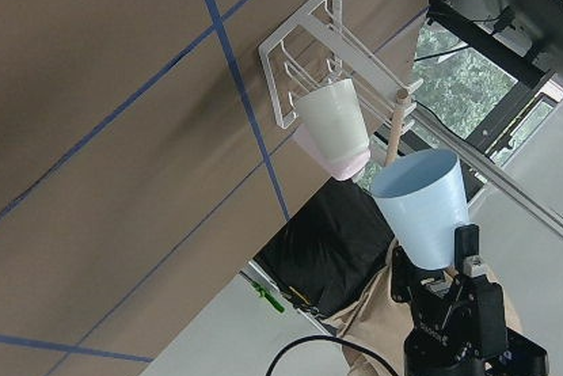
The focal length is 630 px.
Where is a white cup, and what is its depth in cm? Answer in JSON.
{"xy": [417, 193], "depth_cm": 52.3}
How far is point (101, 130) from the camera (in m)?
0.602
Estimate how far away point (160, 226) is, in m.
0.863
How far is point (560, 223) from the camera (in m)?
1.373
